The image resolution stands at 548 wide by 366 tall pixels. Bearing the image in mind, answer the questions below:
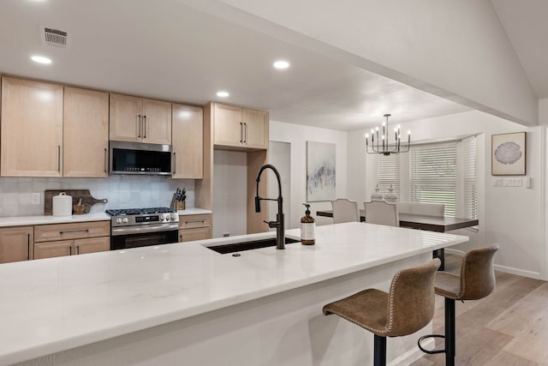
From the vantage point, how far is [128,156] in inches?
140

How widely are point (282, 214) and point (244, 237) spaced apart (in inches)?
18.0

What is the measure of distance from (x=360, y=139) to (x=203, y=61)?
159 inches

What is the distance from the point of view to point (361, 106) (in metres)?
4.16

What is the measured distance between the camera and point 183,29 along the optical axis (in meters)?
2.13

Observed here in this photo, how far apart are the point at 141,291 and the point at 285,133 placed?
14.7 ft

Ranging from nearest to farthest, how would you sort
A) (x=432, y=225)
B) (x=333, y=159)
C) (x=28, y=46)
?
(x=28, y=46), (x=432, y=225), (x=333, y=159)

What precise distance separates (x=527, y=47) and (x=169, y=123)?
4.02m

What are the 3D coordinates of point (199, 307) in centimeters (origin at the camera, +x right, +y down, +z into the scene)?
(-24, 40, 97)

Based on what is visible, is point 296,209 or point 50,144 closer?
point 50,144

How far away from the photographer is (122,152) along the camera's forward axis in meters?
3.51

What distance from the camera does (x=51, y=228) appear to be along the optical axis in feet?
9.57

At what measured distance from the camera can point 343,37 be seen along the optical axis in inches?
64.5

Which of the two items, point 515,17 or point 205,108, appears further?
point 205,108

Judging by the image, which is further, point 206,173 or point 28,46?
point 206,173

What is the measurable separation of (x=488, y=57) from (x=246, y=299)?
3.08 m

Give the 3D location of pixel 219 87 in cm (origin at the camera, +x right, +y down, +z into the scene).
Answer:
(-59, -105, 334)

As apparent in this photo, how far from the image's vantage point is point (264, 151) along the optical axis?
14.5ft

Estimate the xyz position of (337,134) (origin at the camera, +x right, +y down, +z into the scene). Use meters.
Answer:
(1.28, -0.98, 6.12)

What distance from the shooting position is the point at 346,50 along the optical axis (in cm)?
165

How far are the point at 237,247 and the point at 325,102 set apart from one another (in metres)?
2.64

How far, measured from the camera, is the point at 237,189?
478 centimetres

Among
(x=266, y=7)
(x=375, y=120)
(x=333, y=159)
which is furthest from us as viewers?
(x=333, y=159)
